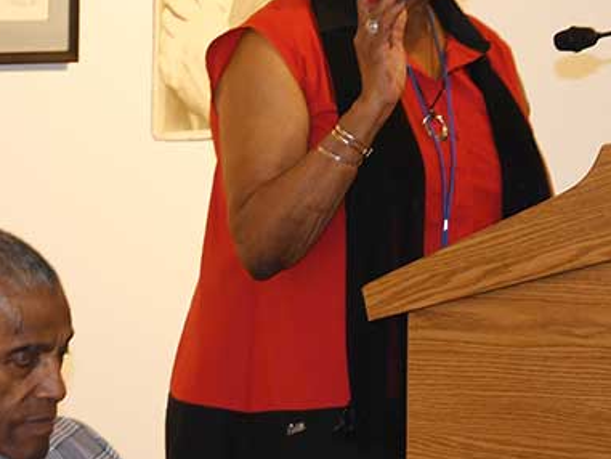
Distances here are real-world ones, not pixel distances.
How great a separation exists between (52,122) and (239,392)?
5.77ft

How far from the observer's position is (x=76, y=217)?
8.14m

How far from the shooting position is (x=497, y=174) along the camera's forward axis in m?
6.53

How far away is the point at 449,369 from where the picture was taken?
5754 mm

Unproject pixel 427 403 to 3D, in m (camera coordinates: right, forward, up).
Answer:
(0.17, 5.79, -0.24)

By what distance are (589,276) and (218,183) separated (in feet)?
3.80

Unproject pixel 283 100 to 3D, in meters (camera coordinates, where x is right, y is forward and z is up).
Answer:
(-0.03, 6.28, 0.20)

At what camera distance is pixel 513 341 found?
5.66 meters

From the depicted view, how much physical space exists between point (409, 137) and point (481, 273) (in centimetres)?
74

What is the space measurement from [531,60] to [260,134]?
2.80 m

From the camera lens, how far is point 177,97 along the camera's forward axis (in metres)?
8.32

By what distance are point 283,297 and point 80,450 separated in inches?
18.8

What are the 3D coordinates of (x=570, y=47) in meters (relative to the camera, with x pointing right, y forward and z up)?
(0.39, 6.10, 0.27)

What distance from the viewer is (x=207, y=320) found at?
6.48 m

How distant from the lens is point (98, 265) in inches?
324

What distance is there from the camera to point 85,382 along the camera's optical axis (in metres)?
8.22

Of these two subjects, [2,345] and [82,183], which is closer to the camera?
[2,345]

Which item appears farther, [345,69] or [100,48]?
[100,48]

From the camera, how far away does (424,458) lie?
583 cm

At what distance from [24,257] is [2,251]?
35mm

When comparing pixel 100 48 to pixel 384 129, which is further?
pixel 100 48
